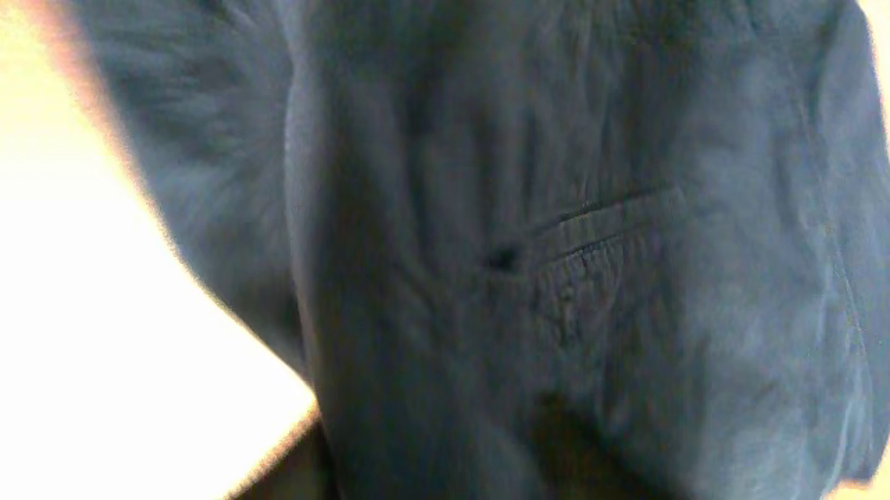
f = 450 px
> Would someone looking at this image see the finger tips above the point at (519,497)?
Yes.
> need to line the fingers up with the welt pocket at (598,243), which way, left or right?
Right.
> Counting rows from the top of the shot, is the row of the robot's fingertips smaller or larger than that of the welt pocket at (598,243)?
Larger.
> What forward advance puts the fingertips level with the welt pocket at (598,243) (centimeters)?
7.4 centimetres.
